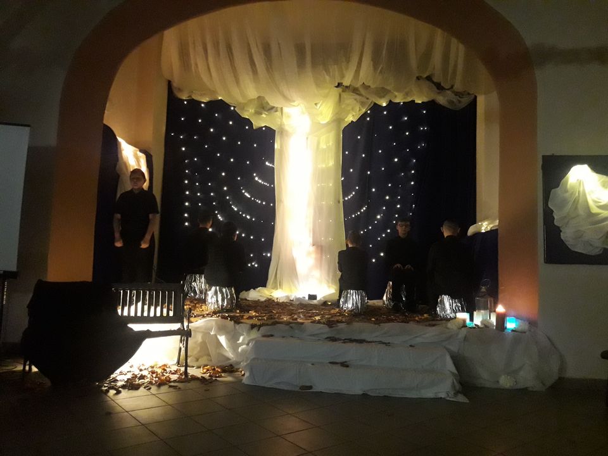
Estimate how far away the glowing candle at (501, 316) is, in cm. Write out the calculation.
Endpoints: (501, 305), (500, 331)
True size ≈ 24.7 cm
Size in pixels = √((501 − 500)² + (331 − 305)²) = 26 px
Focal length ≈ 490 px
Distance from the camera = focal length × true size / size in pixels = 490 × 24.7 / 26 = 465.5 cm
